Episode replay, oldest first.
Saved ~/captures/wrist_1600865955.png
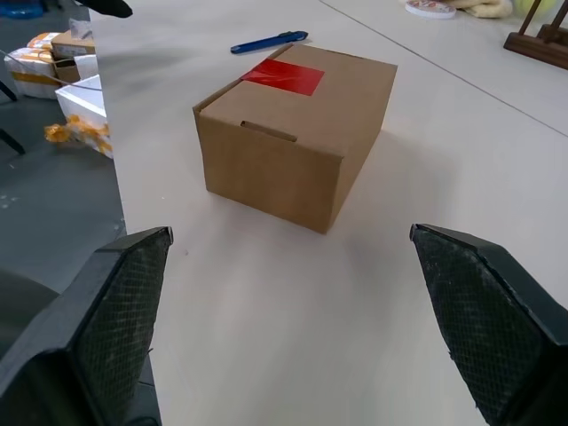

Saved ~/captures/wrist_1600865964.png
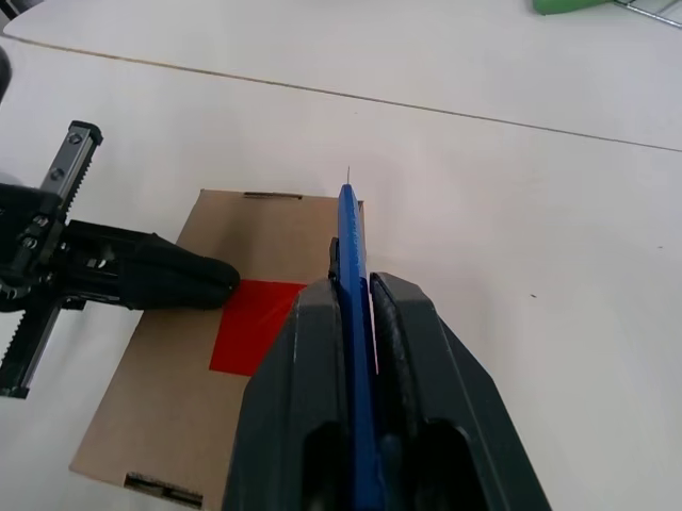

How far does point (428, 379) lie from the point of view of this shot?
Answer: 6.2 centimetres.
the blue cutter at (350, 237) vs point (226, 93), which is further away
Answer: Point (226, 93).
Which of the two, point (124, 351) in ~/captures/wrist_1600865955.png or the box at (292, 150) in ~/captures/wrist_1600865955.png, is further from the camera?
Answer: The box at (292, 150) in ~/captures/wrist_1600865955.png.
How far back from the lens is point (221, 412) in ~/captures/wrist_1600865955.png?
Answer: 14.7 centimetres.
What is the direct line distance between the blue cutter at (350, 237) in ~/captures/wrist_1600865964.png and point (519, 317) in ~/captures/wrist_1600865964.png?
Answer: 16.2 centimetres.
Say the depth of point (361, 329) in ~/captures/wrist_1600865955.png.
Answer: 17.6 centimetres.
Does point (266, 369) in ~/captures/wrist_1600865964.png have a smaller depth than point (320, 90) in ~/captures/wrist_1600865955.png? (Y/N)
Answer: Y.
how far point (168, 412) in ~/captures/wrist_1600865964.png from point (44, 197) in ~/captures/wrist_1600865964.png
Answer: 10.3 centimetres.
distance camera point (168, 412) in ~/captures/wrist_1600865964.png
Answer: 17.2 centimetres.
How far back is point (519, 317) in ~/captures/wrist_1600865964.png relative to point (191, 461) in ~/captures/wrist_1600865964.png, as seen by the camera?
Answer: 6.8 centimetres.
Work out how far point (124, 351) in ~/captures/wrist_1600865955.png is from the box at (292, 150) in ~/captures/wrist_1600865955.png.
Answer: 14.7 centimetres.
